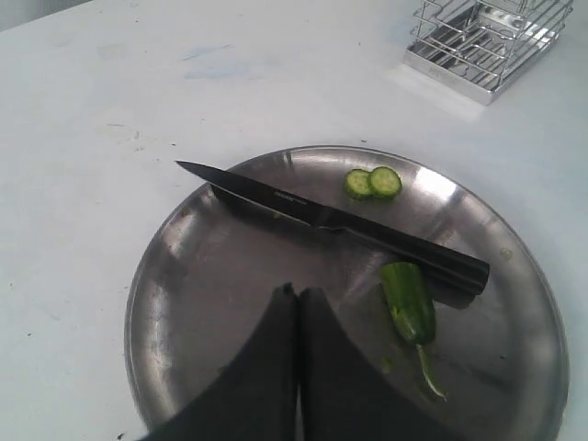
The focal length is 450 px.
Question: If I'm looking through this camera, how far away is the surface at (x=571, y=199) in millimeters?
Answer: 356

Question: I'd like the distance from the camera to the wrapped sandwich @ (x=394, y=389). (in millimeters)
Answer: not in the image

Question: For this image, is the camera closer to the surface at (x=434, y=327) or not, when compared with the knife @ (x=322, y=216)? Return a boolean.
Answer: true

